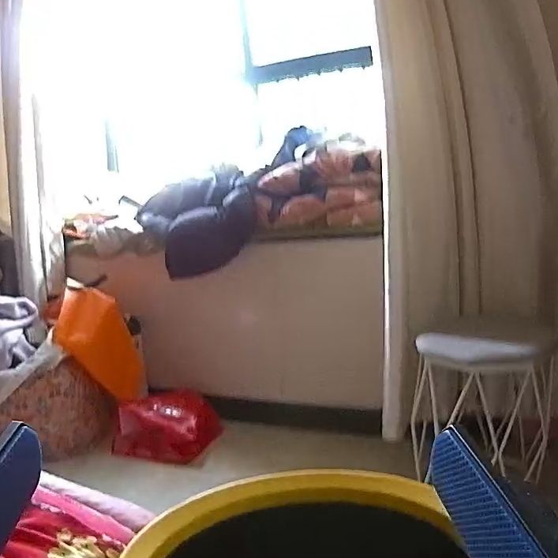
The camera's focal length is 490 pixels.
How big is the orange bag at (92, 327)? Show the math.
Real size ≈ 39.3 cm
Opposite edges: (63, 300), (143, 376)
Size in pixels = √((143 − 63)² + (376 − 300)²) = 110 px
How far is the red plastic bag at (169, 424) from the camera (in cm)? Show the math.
Real size ≈ 35.5 cm
Opposite edges: (118, 417), (220, 432)
Size in pixels = √((220 − 118)² + (432 − 417)²) = 103 px
Depth = focal length × real size / size in pixels = 490 × 35.5 / 103 = 168.9 cm
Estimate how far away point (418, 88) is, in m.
1.094
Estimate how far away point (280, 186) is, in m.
1.511
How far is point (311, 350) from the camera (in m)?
1.553
